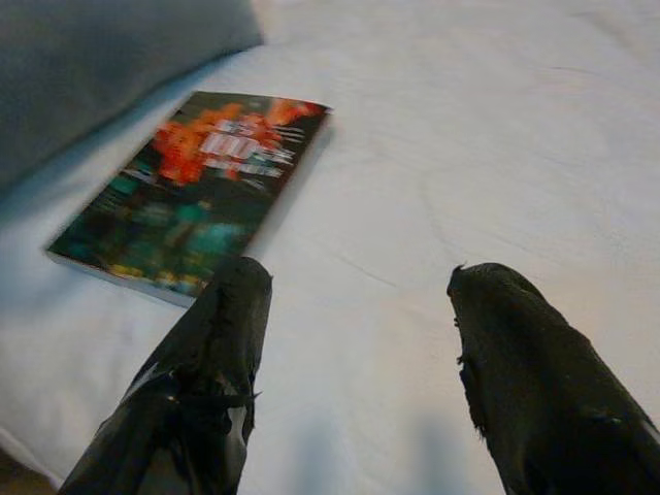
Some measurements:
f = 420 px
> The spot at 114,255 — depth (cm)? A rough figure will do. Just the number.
28
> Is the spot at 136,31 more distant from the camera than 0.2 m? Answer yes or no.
Yes.
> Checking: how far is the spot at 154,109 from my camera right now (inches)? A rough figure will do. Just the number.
15
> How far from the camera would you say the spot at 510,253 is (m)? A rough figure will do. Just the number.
0.28
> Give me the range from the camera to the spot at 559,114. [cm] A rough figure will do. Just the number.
37
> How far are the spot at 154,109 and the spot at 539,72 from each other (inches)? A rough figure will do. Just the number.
15
